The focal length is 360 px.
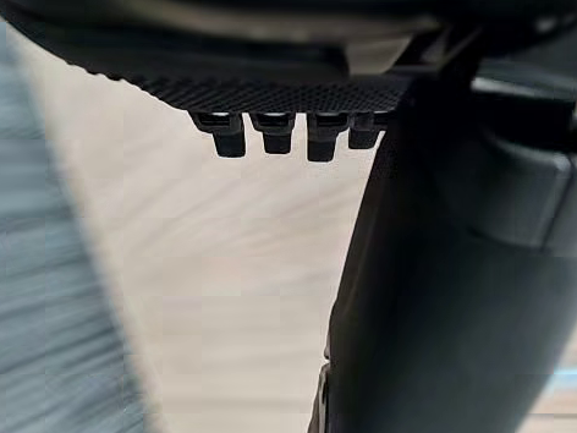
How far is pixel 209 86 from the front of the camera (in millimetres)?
68

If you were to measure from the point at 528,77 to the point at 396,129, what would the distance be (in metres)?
0.018

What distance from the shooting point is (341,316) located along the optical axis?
0.219 ft

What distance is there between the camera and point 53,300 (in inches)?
23.69

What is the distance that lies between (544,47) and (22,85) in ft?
2.717

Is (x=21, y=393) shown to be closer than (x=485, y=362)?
No

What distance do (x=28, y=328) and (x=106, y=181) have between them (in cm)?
25.2

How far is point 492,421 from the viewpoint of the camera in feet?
0.187

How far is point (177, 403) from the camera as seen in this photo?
1.910ft

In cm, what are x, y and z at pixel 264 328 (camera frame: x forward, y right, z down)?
(42.9, -2.8, 13.1)

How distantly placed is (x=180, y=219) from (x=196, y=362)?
20.8cm

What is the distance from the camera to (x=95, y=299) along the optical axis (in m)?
0.646

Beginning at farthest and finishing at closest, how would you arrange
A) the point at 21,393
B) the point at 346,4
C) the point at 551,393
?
the point at 21,393, the point at 551,393, the point at 346,4

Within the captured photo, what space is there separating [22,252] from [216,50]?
682 millimetres

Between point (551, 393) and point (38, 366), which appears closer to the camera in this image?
point (551, 393)

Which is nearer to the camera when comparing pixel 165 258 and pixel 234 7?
pixel 234 7

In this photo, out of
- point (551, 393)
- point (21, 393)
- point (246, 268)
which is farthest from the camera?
point (21, 393)

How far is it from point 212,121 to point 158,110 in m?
0.444

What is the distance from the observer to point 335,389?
0.069 meters

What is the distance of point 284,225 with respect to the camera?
0.398 m

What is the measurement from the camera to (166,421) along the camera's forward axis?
61.1cm

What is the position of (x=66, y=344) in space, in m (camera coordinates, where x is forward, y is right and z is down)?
(0.597, -0.356, 0.205)

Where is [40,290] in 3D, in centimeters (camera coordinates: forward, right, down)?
(59.4, -39.5, 11.8)
